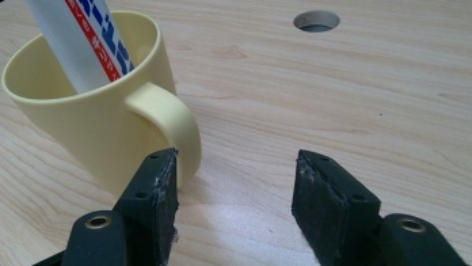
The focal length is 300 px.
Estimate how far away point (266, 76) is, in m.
0.280
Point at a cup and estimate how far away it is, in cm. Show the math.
Position in the image: (111, 124)
Endpoints: (49, 134), (174, 85)
Size in the image = sqrt((174 - 49)^2 + (134 - 85)^2) = 134 px
Real size ≈ 7.0 cm
Depth = focal length * real size / size in the image = 300 * 7.0 / 134 = 15.7 cm
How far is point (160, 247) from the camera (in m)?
0.078
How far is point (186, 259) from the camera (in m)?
0.182
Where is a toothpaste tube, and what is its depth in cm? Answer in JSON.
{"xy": [76, 23], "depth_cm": 12.4}
